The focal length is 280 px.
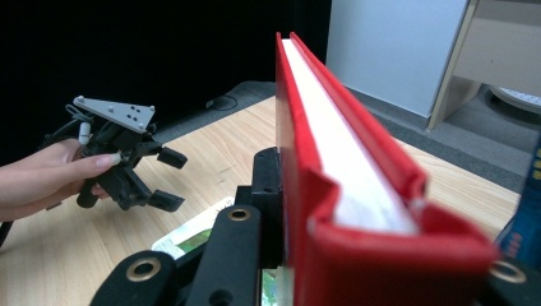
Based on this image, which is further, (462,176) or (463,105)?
(463,105)

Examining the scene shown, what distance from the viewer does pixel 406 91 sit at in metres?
1.52

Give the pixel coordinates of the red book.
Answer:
[357, 191]

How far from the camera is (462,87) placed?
5.000 ft

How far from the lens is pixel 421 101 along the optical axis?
1474 millimetres

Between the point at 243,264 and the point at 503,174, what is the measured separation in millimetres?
1591

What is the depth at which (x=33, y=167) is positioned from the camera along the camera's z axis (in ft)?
1.00

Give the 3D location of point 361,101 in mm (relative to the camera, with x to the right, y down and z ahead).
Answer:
(586, -327, 1760)

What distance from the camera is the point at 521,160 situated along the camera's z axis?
1306mm

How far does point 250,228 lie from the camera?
7.3cm

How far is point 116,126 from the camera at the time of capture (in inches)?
12.32

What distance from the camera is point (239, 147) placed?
0.52m

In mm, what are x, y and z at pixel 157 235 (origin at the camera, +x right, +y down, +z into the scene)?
(-151, 112, 373)

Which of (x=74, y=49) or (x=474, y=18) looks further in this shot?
(x=474, y=18)

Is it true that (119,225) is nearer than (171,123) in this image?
Yes

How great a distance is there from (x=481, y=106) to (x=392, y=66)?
2.230 feet

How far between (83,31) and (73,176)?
102.7cm

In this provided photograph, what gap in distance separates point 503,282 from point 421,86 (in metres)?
1.62
